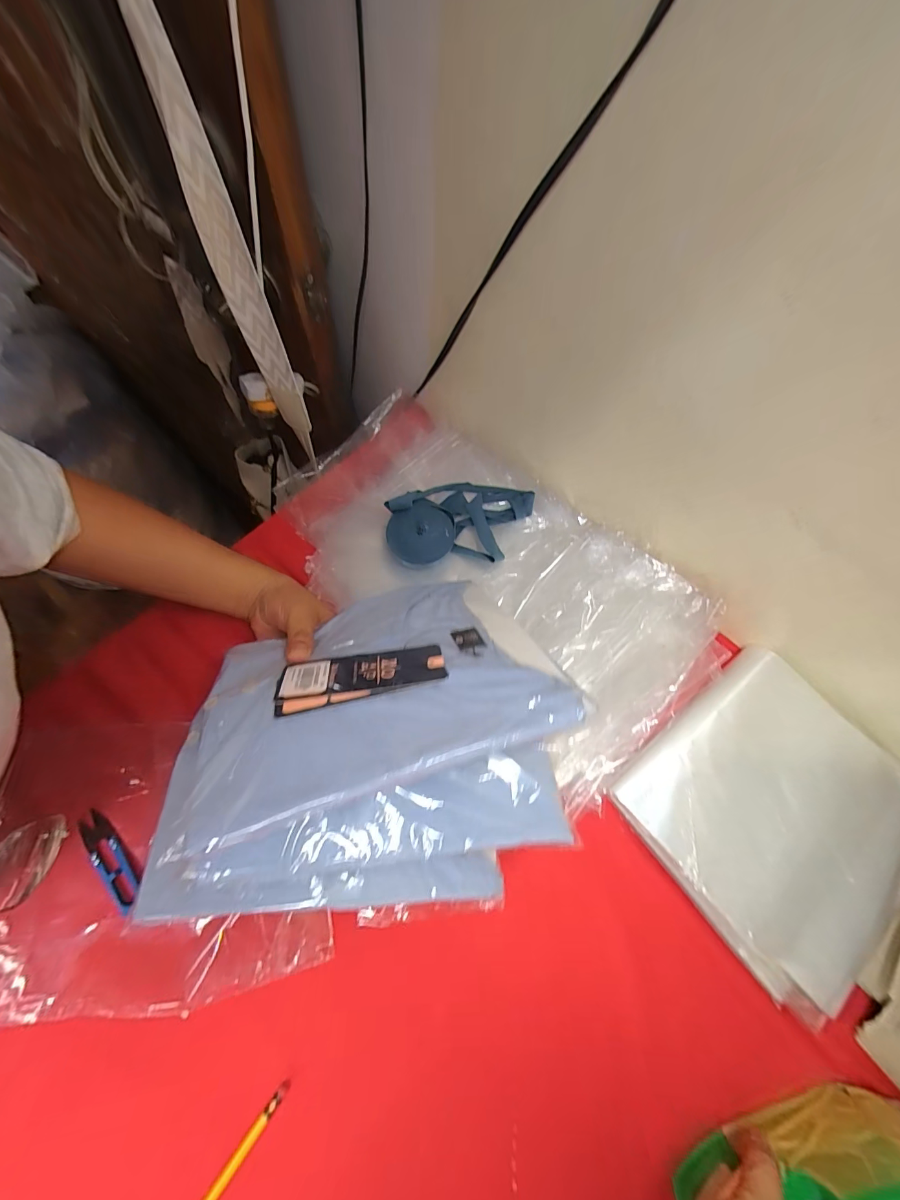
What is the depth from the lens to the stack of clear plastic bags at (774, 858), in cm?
38.5
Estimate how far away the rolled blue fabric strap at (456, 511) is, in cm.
47.7
